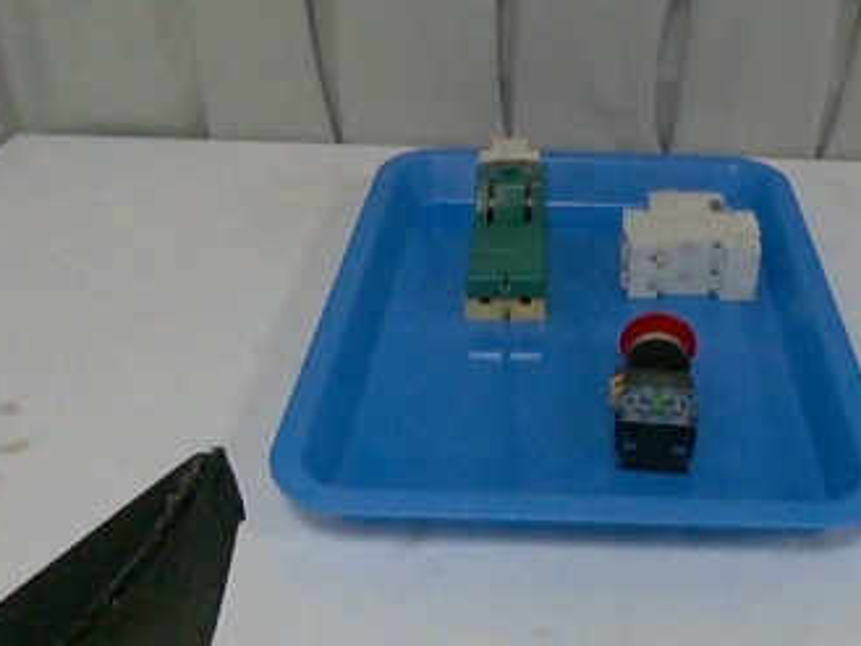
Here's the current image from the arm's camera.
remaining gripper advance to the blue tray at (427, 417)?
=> Estimated 318 millimetres.
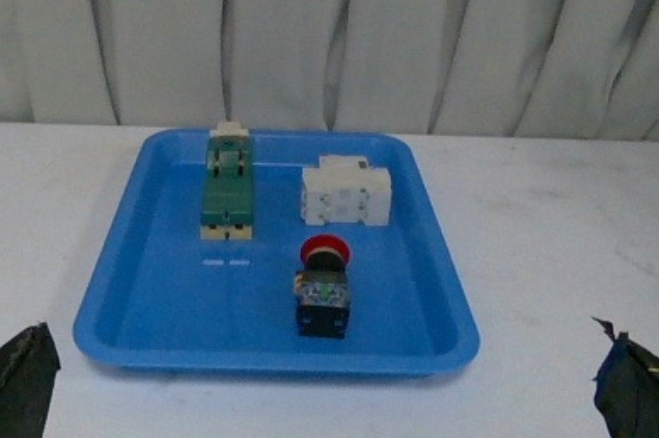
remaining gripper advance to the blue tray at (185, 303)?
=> Estimated 318 millimetres.
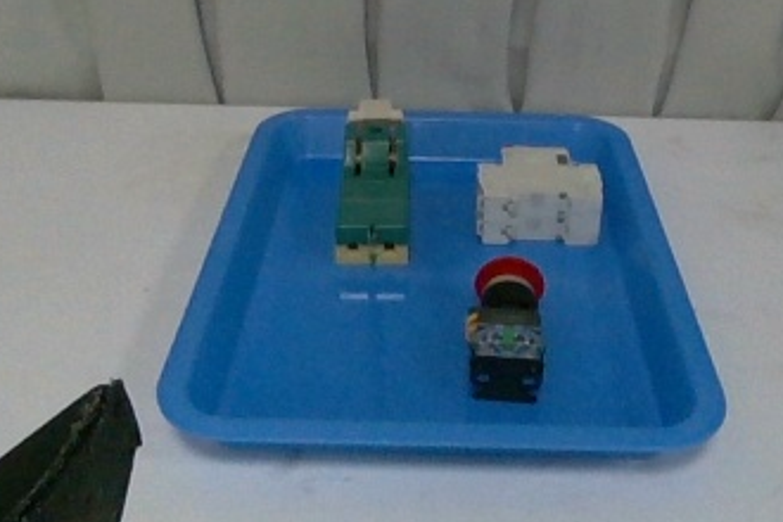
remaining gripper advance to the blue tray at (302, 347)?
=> Estimated 322 millimetres.
